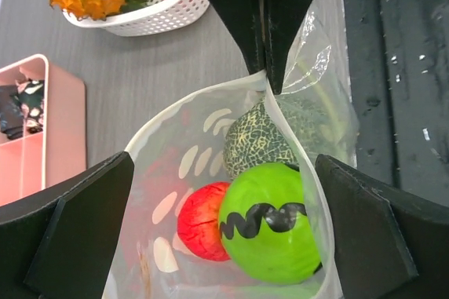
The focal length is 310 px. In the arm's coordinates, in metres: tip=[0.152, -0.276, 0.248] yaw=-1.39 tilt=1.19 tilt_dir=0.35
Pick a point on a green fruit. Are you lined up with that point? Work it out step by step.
Green fruit: pixel (265, 231)
Going straight down, the gripper lands at: (262, 175)
Offset right in the picture ≈ 0.004 m
Offset up in the picture ≈ -0.035 m
Picture right, in the arm's axes = (cos(yaw), sin(yaw)) = (cos(-1.39), sin(-1.39)) = (0.180, -0.984)
Picture up, in the arm's axes = (-sin(yaw), cos(yaw)) = (0.984, 0.180)
Move = offset right × picture right + offset up × picture up = 0.004 × (0.180, -0.984) + (-0.035) × (0.984, 0.180) = (-0.034, -0.010) m
New position = tip + move = (0.152, -0.276) + (-0.034, -0.010) = (0.118, -0.286) m
Distance to move = √((-0.034)² + (-0.010)²) = 0.035 m
Lined up (within 0.02 m)? 0.035 ≥ 0.02, so no
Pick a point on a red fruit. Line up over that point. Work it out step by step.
Red fruit: pixel (197, 220)
Going straight down, the gripper lands at: (262, 175)
Offset right in the picture ≈ -0.063 m
Offset up in the picture ≈ -0.030 m
Picture right, in the arm's axes = (cos(yaw), sin(yaw)) = (cos(-1.39), sin(-1.39)) = (0.180, -0.984)
Picture up, in the arm's axes = (-sin(yaw), cos(yaw)) = (0.984, 0.180)
Move = offset right × picture right + offset up × picture up = -0.063 × (0.180, -0.984) + (-0.030) × (0.984, 0.180) = (-0.041, 0.057) m
New position = tip + move = (0.152, -0.276) + (-0.041, 0.057) = (0.111, -0.219) m
Distance to move = √((-0.041)² + 0.057²) = 0.070 m
Lined up before the move (within 0.02 m)? 0.070 ≥ 0.02, so no
